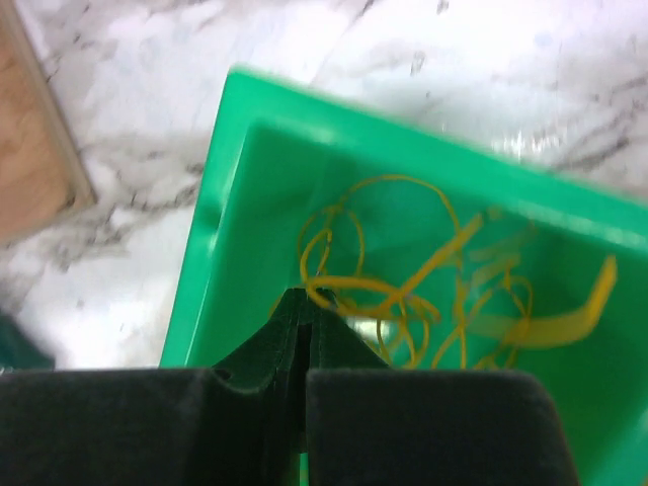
Q1. The spot at [338, 47] is it farther from camera than the spot at [137, 180]? (yes/no)
A1. No.

Q2. The spot at [146, 239] is it farther from camera than the spot at [553, 106]? (yes/no)
A2. Yes.

Q3. The spot at [346, 133] is it farther from camera than the spot at [544, 49]? (yes/no)
A3. No.

Q4. Give me the range from the camera to the spot at [542, 213].
A4. 81 mm.

Q5. How far apart are the spot at [544, 49] and the spot at [542, 213] in real space, point to point?
A5. 95 mm.

